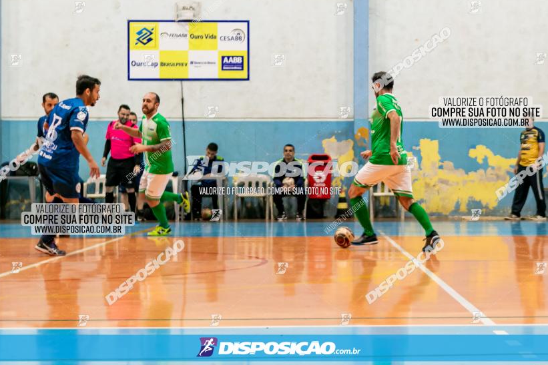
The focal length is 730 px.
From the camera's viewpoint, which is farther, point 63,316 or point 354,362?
point 63,316

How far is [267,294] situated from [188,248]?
3.97 metres

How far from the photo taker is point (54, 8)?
55.4 feet

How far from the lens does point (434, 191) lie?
17119 mm

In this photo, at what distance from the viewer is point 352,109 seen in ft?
56.1

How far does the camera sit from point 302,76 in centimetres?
1707

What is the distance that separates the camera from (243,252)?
974 cm

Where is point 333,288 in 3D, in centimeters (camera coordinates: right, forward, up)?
(54, 660, -96)

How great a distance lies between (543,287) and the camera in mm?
6581

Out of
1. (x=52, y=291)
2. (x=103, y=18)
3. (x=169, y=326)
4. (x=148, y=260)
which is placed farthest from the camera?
(x=103, y=18)

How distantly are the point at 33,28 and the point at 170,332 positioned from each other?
13933 mm

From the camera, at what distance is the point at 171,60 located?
1688cm

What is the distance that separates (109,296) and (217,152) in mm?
10938

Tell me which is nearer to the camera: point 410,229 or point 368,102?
point 410,229

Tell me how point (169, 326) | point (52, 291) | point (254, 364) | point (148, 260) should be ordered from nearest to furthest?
1. point (254, 364)
2. point (169, 326)
3. point (52, 291)
4. point (148, 260)

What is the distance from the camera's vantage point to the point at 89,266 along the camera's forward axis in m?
8.22

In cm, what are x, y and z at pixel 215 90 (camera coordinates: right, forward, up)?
(-138, 1700, 217)

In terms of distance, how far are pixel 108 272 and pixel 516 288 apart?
4.09m

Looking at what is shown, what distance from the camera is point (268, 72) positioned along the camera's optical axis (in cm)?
1703

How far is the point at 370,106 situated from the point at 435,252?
8.20m

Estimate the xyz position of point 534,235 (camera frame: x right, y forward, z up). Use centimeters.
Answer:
(431, 1200, -88)

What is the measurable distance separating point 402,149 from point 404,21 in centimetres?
852

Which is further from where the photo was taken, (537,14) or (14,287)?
(537,14)
